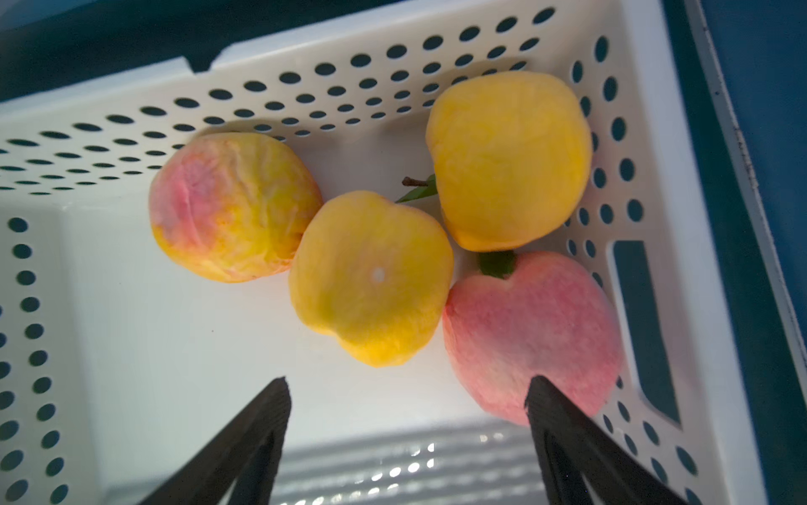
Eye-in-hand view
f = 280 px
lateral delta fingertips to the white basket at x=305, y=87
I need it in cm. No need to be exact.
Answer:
Left 4 cm
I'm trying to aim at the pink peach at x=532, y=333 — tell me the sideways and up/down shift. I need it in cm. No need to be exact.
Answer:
Right 5 cm and up 0 cm
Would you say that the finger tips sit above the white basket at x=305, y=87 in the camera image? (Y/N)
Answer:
N
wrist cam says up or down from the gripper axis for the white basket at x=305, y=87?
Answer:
Up
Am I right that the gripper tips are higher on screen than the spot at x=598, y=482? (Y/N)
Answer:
Y
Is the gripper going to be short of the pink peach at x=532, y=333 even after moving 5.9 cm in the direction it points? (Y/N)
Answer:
N
